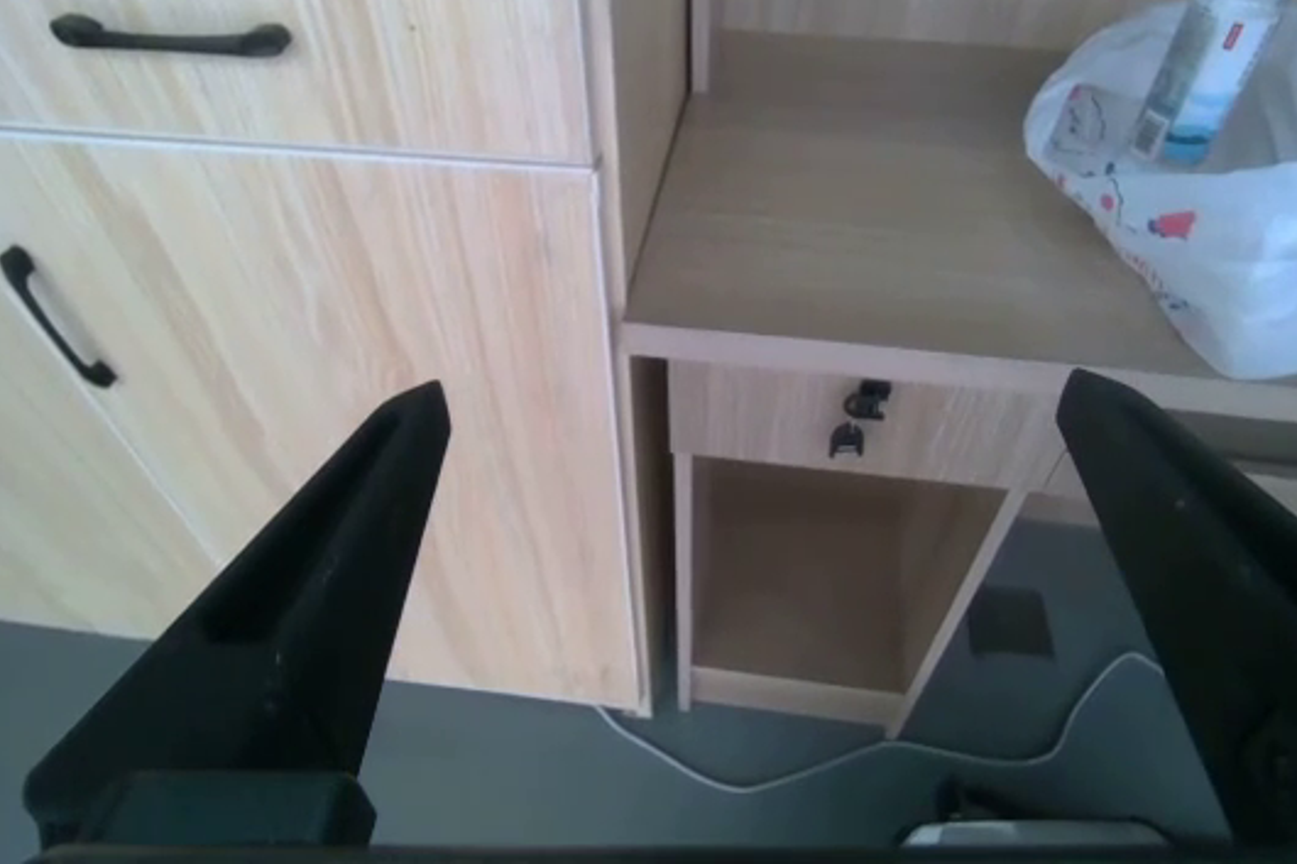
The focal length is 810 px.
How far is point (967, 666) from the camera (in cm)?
104.1
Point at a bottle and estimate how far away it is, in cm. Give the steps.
Pixel: (1188, 72)
Edge pixels: (1171, 47), (1243, 83)
Size in pixels = sqrt((1243 - 1171)^2 + (83 - 47)^2) = 80 px
Physical size ≈ 5.1 cm
Depth = focal length * physical size / size in pixels = 810 * 5.1 / 80 = 51.6 cm
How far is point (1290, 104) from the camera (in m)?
0.579
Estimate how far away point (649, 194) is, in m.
0.562
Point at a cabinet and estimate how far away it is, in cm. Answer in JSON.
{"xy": [260, 351], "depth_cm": 56.7}
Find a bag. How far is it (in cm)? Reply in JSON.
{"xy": [1263, 216], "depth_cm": 44.1}
